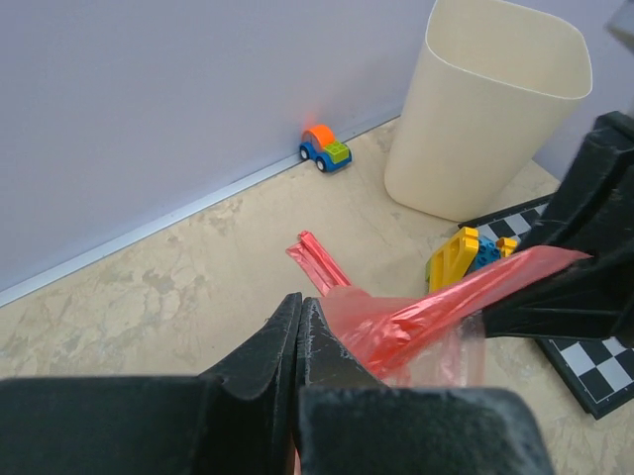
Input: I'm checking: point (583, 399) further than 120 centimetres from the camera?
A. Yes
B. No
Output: B
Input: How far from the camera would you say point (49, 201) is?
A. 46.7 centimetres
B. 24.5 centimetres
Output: A
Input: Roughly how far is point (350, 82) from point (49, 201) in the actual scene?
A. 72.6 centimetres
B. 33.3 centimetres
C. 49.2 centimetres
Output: C
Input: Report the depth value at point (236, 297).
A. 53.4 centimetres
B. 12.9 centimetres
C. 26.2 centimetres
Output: A
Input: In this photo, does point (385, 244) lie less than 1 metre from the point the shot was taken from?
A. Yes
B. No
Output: A
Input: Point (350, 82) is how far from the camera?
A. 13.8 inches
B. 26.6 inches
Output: B
